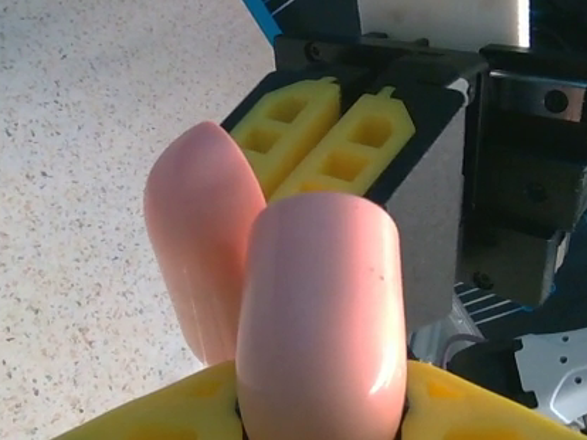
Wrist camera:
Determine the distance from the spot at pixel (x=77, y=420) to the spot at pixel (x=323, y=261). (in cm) about 28.6 centimeters
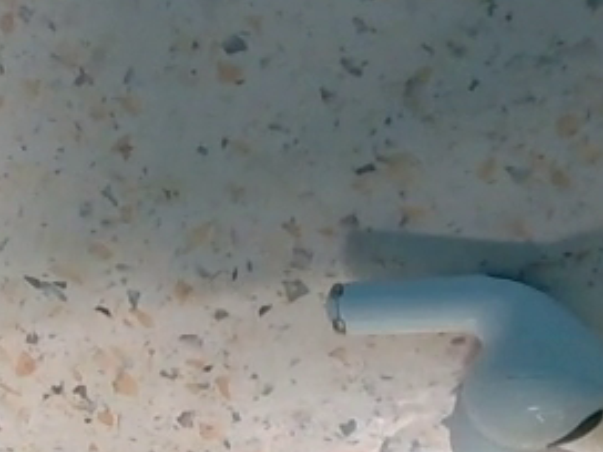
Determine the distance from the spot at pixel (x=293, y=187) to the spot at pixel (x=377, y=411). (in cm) about 3.1 centimeters
